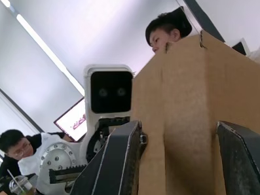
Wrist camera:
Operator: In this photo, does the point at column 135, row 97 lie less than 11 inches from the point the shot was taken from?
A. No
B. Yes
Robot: B. Yes
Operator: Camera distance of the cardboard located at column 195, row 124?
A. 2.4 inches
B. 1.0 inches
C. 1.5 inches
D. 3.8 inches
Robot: D. 3.8 inches
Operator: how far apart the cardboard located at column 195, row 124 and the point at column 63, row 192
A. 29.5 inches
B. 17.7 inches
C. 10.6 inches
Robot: C. 10.6 inches
